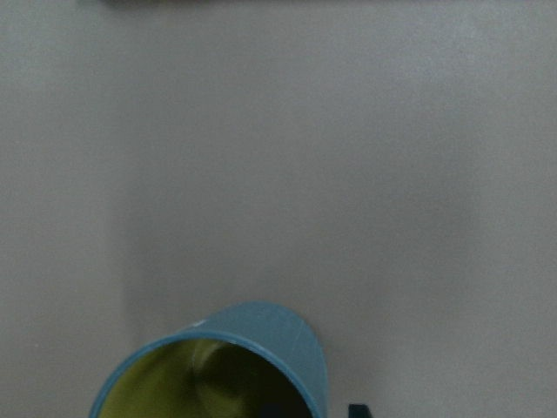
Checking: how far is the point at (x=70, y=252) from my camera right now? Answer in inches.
I'd estimate 9.7 inches.

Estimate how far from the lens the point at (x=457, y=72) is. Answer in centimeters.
I'd estimate 22.4 centimeters.

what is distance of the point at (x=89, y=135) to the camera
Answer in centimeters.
About 25.1 centimeters.

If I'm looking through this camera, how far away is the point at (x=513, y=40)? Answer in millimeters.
I'd say 221 millimeters.

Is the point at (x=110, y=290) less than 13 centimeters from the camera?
No.

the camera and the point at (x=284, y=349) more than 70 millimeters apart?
Yes.

